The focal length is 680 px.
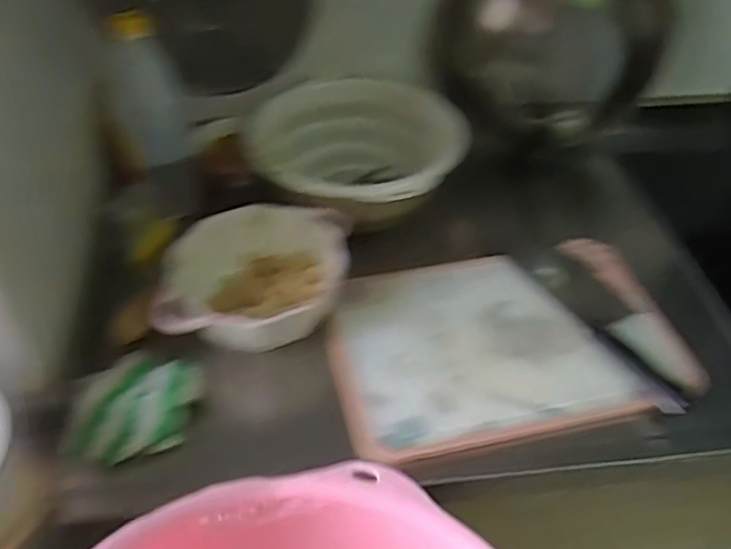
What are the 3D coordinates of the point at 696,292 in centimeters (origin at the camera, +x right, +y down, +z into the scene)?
(39.8, 2.1, 82.0)

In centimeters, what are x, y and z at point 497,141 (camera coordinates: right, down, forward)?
(19.1, -19.2, 98.7)

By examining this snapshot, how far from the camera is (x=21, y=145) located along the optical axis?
0.757m

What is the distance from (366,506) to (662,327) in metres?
0.506

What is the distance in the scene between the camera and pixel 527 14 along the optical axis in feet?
3.002

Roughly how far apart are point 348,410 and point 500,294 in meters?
0.244

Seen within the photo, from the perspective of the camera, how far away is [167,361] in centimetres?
73.7

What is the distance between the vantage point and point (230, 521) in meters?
0.365

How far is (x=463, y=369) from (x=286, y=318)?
210 millimetres

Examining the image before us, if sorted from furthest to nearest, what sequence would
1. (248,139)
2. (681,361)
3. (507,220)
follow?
(507,220) → (248,139) → (681,361)

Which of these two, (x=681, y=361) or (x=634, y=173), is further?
(x=634, y=173)

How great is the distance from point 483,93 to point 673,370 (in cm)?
46.5

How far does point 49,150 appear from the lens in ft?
2.583

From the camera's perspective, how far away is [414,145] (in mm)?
932

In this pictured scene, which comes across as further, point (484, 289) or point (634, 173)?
point (634, 173)

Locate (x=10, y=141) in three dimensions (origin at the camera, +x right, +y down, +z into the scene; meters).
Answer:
(-0.389, -0.145, 0.746)

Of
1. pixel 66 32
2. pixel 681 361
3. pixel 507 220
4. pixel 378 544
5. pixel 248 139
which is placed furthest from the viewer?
pixel 507 220

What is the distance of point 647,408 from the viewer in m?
0.675

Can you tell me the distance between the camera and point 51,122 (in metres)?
0.787

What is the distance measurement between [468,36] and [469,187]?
0.713ft

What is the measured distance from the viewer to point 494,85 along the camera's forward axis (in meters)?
0.957

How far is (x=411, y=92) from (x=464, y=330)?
1.110 ft

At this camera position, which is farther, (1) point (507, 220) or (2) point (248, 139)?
(1) point (507, 220)
